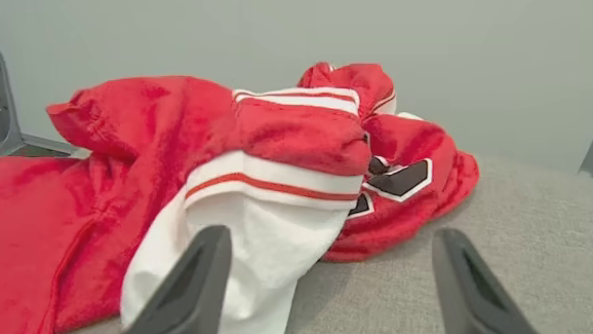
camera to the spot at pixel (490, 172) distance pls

0.402 meters

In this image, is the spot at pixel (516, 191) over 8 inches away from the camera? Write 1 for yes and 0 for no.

1

